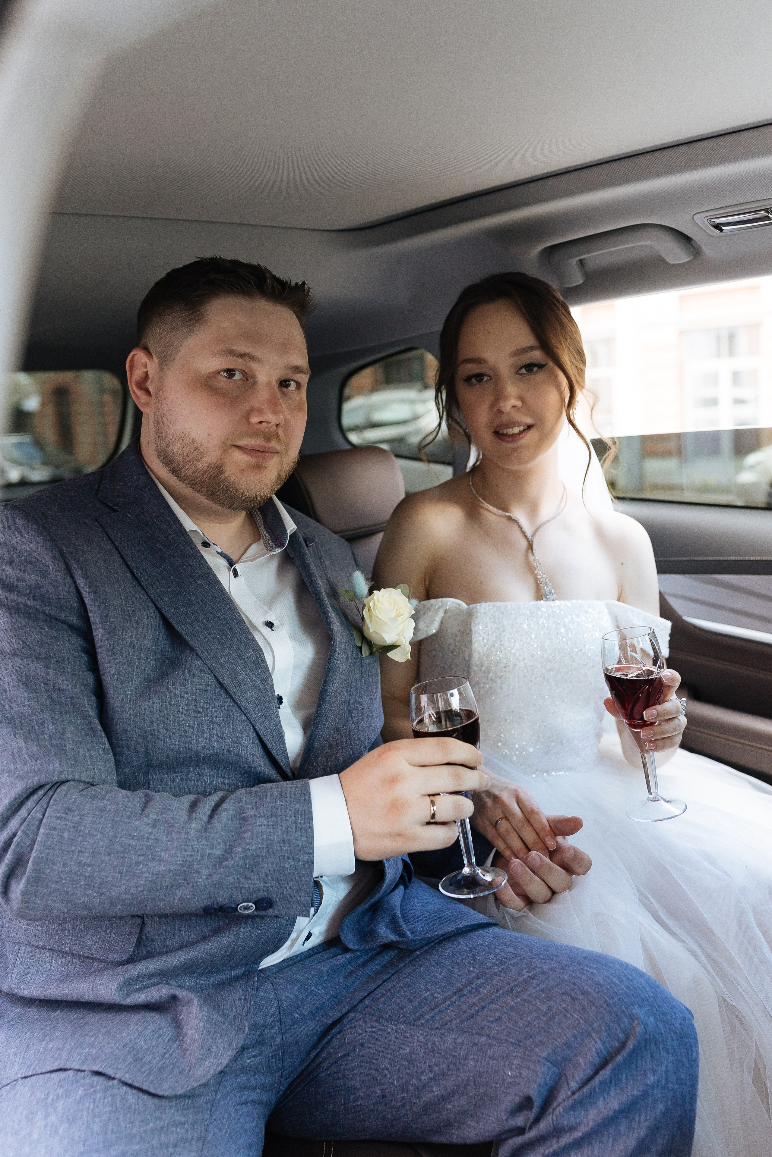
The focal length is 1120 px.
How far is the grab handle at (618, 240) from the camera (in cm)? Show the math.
Edge pixels: (551, 267), (688, 237)
True size ≈ 18.2 cm
Size in the image = sqrt((688 - 551)^2 + (267 - 237)^2) = 140 px
Distance = focal length * true size / size in the image = 1120 * 18.2 / 140 = 145.6 cm
